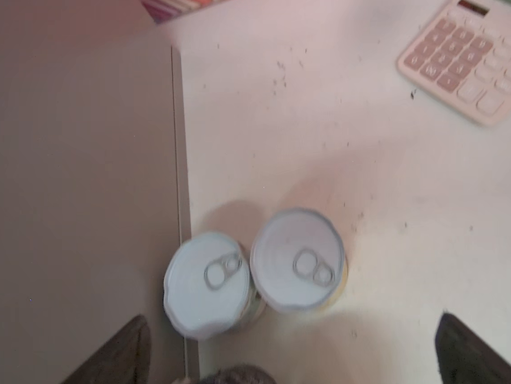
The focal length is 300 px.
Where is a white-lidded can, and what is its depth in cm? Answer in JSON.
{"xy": [211, 299], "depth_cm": 23.9}
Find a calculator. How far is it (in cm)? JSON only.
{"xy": [489, 45], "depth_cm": 31.5}
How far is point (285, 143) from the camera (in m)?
0.35
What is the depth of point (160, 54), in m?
0.39
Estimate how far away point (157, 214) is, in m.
0.30
